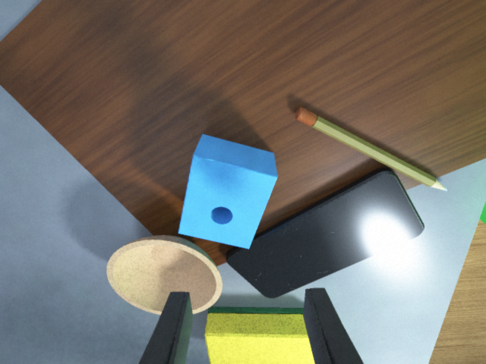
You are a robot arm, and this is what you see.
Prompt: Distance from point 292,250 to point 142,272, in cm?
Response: 13 centimeters

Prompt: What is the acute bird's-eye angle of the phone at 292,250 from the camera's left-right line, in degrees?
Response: 38 degrees

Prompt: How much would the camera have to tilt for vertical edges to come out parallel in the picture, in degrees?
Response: 59 degrees

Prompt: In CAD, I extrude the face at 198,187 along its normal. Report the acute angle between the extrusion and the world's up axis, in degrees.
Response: 0 degrees

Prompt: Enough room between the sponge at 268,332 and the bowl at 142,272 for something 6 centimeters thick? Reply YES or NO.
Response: NO

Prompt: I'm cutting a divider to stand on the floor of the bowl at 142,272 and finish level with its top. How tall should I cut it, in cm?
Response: 3 centimeters

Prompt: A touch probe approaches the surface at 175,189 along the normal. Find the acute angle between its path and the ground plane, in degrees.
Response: 90 degrees

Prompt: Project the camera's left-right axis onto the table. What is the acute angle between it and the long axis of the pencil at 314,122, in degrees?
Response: 26 degrees

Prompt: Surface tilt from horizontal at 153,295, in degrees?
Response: 54 degrees

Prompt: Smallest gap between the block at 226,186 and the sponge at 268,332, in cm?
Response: 12 centimeters

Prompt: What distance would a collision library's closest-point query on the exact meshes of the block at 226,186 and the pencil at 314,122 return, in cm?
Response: 3 centimeters

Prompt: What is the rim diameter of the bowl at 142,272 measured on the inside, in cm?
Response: 8 centimeters

